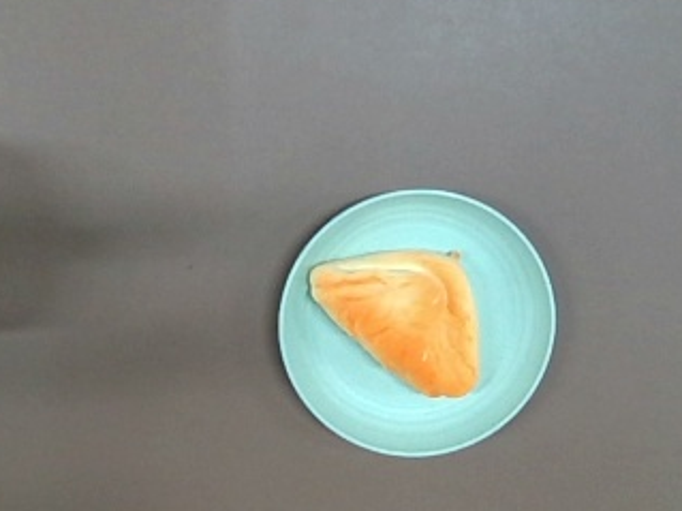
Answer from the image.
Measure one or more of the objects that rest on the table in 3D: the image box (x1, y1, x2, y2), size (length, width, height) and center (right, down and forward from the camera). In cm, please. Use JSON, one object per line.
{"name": "light green plate", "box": [278, 190, 556, 458], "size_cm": [19.6, 19.4, 1.7], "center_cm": [5.6, 5.0, 60.8]}

